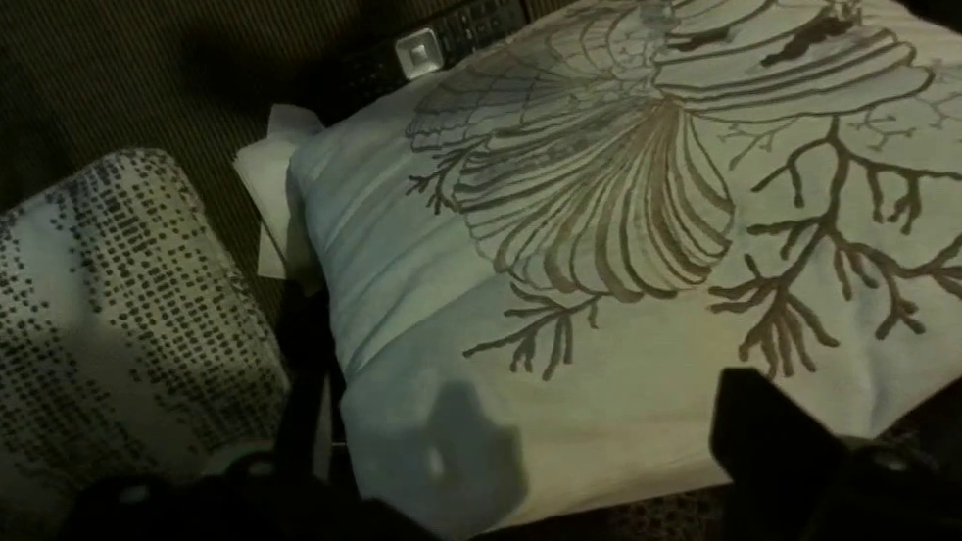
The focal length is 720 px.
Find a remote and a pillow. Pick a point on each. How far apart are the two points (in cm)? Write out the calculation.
Remote: pixel (462, 29), depth ≈ 60.9 cm
Pillow: pixel (54, 363), depth ≈ 54.4 cm
Difference in the image plane ≈ 42.0 cm
Depth difference = 60.9 - 54.4 = 6.5 cm
Straight-line distance = √(difference in the image plane² + depth difference²) = √(42.0² + 6.5²) = 42.5 cm
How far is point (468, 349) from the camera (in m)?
0.347
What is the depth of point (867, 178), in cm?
33.1
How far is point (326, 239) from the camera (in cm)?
50.5
